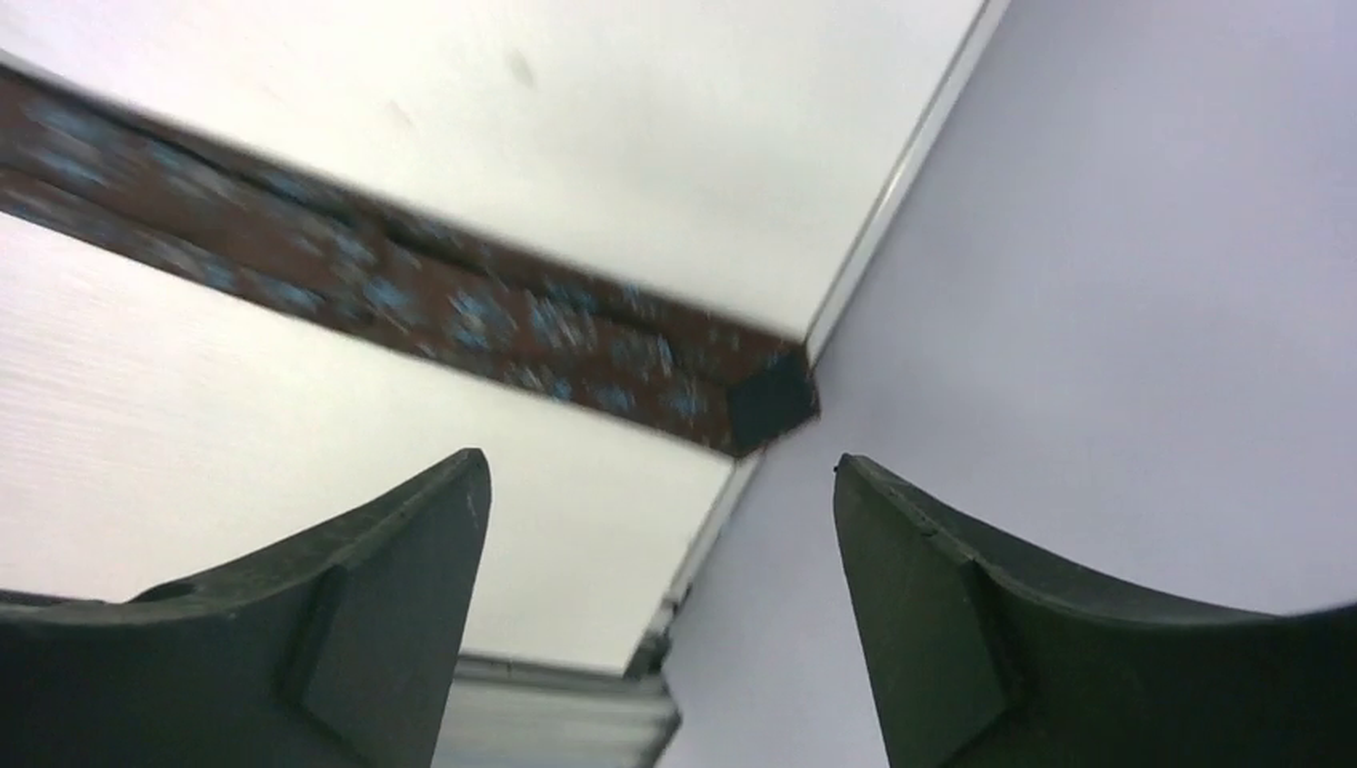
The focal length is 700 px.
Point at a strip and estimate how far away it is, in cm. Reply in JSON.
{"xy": [138, 188], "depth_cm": 26.5}
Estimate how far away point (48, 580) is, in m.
0.336
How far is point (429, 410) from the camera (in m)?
0.344
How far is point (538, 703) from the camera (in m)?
0.454
